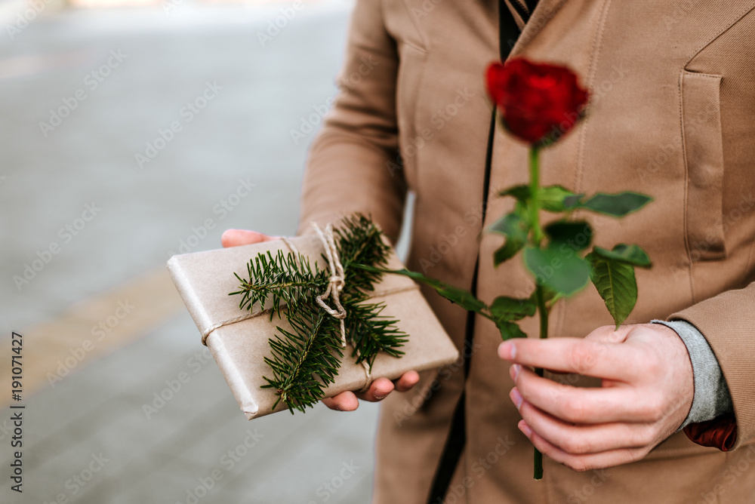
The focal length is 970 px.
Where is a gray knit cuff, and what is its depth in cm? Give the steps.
Position in the image: (703, 376)
Edge pixels: (685, 321), (715, 417)
Apparent size = √((715 - 685)² + (417 - 321)²) = 101 px
True size ≈ 7.8 cm
Distance = focal length · true size / apparent size = 970 · 7.8 / 101 = 74.9 cm
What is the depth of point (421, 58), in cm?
94.7
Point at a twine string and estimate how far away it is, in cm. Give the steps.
Position in the image: (328, 293)
Edge pixels: (201, 333), (404, 289)
Apparent size = √((404 - 201)² + (333 - 289)²) = 208 px
True size ≈ 17.2 cm
Distance = focal length · true size / apparent size = 970 · 17.2 / 208 = 80.2 cm
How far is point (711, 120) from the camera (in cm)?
79.6
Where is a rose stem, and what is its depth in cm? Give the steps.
Position in the image: (536, 238)
Edge pixels: (534, 145), (540, 478)
Apparent size = √((540 - 534)² + (478 - 145)²) = 333 px
True size ≈ 20.4 cm
Distance = focal length · true size / apparent size = 970 · 20.4 / 333 = 59.4 cm
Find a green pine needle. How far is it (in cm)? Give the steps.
Position in the image: (312, 323)
Edge pixels: (274, 406), (363, 216)
Apparent size = √((363 - 274)² + (406 - 216)²) = 210 px
True size ≈ 17.2 cm
Distance = focal length · true size / apparent size = 970 · 17.2 / 210 = 79.4 cm
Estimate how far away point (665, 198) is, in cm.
83.1
